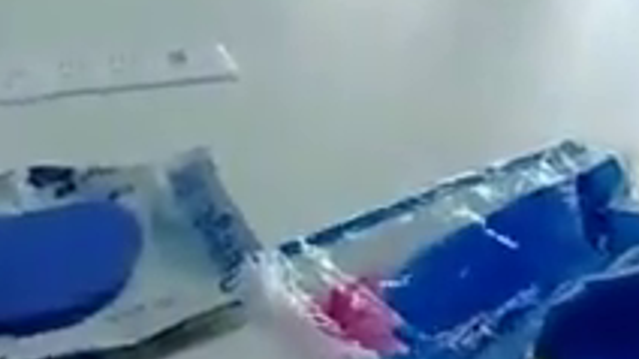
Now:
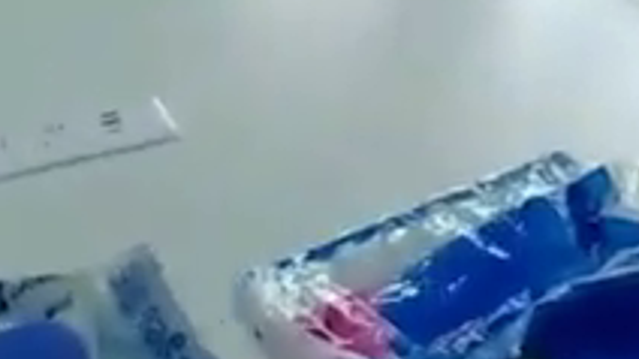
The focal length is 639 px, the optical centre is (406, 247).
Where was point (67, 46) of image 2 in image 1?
out of view
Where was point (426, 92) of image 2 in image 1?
[467, 69]
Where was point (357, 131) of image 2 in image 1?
[399, 92]
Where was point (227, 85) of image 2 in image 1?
[286, 43]
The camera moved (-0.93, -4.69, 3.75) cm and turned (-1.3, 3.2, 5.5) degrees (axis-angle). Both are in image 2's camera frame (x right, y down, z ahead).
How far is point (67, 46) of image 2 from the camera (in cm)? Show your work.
Same point in image 1: out of view, so can't triangulate
Depth ≈ 45.2 cm
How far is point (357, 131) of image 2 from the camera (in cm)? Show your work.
Same point in image 1: (399, 92)
Lens distortion: small
With the camera's turn undone = (399, 92) rotated by (1.3, -3.2, -5.5) degrees = (347, 79)
Disparity in y = 79 − 131 = -52 px
Pixels from centre = 79 − 247 = -168 px
Depth = (focal length × move down − pixels from centre × move ahead) / disparity = (639 × (-4.69) − (-168) × 3.75) / (-52) = (-2996.91 − (-630)) / (-52) = -2366.91 / (-52) = 45.5 cm
